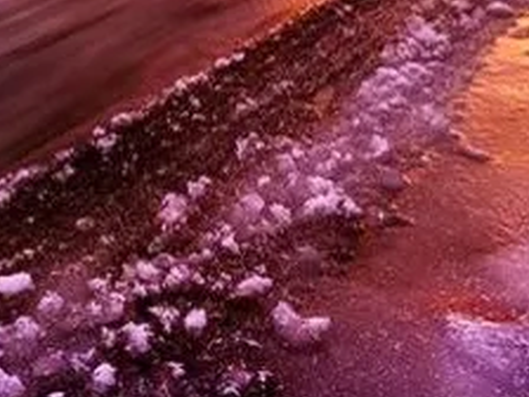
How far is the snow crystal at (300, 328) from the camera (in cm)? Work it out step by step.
Edges: (270, 315), (328, 335)
Actual size ~ 19.0 cm
Size in pixels = sqrt((328 - 270)**2 + (335 - 315)**2) = 61 px
Focal length ~ 1050 px
Distance = focal length * actual size / size in pixels = 1050 * 19.0 / 61 = 327.0 cm
